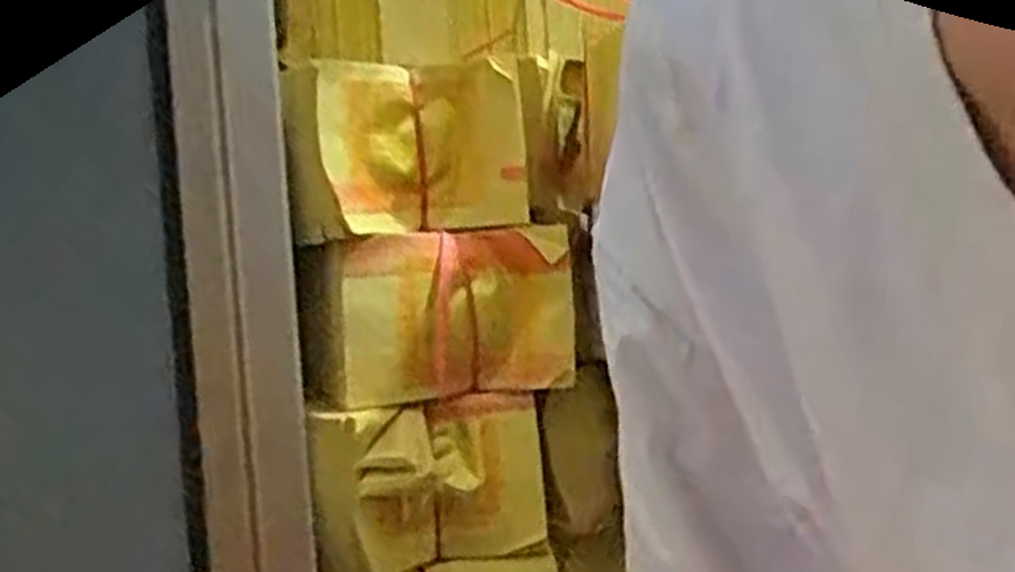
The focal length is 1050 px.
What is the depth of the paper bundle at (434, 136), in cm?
94.7
